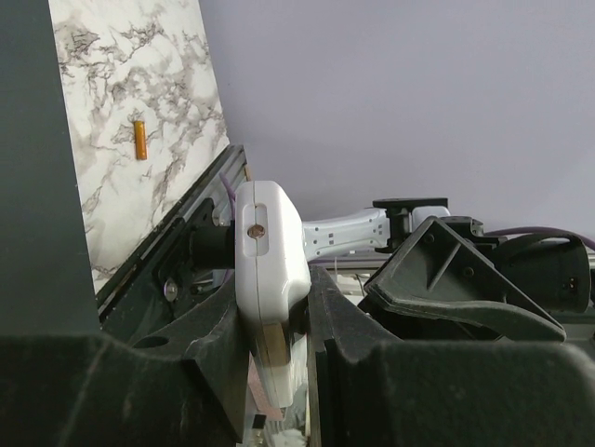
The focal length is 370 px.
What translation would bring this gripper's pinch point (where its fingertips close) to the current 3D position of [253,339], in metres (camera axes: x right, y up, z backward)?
(-0.008, -0.014, 0.041)

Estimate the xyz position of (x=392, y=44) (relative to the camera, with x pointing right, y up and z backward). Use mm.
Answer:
(157, 310, -610)

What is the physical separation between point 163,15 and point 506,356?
0.568 metres

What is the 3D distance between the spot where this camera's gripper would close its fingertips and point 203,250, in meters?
0.372

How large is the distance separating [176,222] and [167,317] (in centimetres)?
12.3

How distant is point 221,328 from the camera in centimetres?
8.5

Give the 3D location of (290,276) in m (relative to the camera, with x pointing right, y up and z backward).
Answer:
(-0.003, -0.013, -0.101)

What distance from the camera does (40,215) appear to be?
0.232m

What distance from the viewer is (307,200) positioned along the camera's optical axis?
79.4 cm

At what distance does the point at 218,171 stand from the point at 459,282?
49.7cm

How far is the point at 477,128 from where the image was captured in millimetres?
664

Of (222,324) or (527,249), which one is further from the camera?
(527,249)

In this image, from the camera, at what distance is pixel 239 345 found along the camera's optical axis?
0.331 feet

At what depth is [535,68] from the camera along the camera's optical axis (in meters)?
0.599

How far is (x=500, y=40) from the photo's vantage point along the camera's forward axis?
585 millimetres

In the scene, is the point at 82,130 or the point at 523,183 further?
the point at 523,183

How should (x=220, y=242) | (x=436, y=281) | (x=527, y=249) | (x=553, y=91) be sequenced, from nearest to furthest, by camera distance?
(x=436, y=281), (x=527, y=249), (x=220, y=242), (x=553, y=91)

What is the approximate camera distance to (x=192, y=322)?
0.290 ft

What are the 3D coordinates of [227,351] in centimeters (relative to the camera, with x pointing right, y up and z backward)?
(-1.7, -2.9, -8.5)

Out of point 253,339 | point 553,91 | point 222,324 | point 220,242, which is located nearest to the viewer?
point 222,324

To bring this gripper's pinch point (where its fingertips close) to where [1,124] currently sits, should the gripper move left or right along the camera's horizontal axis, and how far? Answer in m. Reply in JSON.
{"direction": "left", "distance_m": 0.167}

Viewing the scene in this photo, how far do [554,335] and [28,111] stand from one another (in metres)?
0.340

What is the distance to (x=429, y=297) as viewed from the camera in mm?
187

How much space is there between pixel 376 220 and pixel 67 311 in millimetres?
424

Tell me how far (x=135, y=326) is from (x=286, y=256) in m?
0.349

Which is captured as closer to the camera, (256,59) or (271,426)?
(256,59)

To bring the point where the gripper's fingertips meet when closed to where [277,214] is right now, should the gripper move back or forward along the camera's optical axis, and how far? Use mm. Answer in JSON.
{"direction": "back", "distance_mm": 39}
